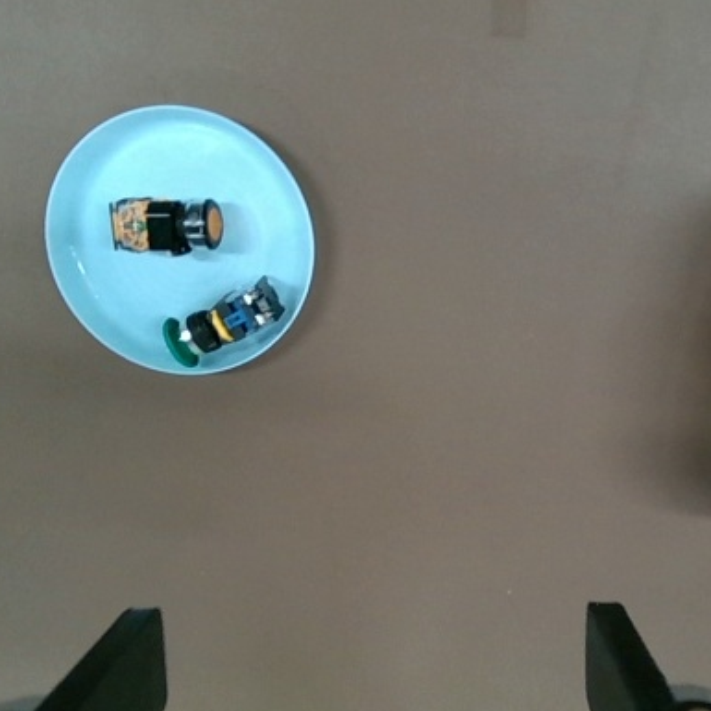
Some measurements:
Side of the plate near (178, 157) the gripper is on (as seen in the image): right
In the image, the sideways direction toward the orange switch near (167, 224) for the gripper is left.
